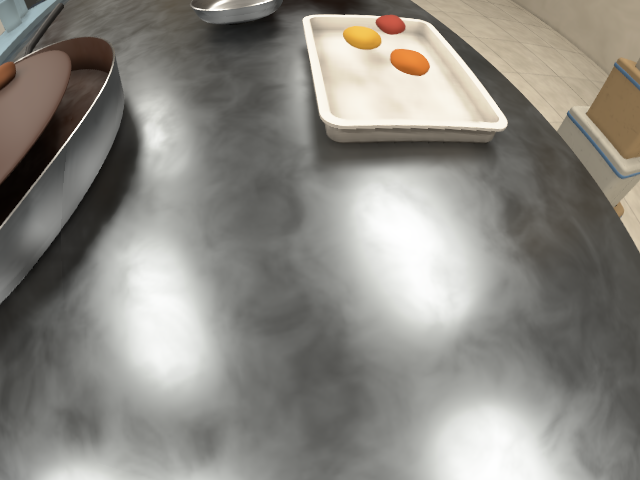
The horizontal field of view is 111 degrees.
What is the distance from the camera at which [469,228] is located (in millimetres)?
282

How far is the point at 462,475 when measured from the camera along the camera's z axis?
6.97 inches

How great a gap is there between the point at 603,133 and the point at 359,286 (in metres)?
0.908

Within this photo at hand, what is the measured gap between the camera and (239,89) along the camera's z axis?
1.254ft

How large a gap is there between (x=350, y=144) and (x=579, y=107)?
2.808 feet

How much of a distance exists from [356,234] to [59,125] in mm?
449

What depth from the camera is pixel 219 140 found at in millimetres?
332

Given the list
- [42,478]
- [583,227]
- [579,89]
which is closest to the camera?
[42,478]

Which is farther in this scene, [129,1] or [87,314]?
[129,1]

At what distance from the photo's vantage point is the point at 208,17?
451mm

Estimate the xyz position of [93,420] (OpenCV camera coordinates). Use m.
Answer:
(-0.176, 0.140, 0.186)

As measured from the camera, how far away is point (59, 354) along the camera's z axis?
209mm

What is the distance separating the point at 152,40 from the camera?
1.585 ft

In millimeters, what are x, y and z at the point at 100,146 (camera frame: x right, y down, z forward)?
(-245, -104, 301)

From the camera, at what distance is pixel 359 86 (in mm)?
380

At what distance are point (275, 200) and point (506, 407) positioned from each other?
261mm

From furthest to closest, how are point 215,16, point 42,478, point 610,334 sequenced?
point 215,16
point 610,334
point 42,478

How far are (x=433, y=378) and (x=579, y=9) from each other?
15.871ft

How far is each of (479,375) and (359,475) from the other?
0.376ft

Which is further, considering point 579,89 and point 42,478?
point 579,89

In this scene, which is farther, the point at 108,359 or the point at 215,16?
the point at 215,16

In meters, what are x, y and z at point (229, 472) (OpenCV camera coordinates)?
(-0.061, 0.158, 0.179)

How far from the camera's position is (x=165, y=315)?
23.5 cm
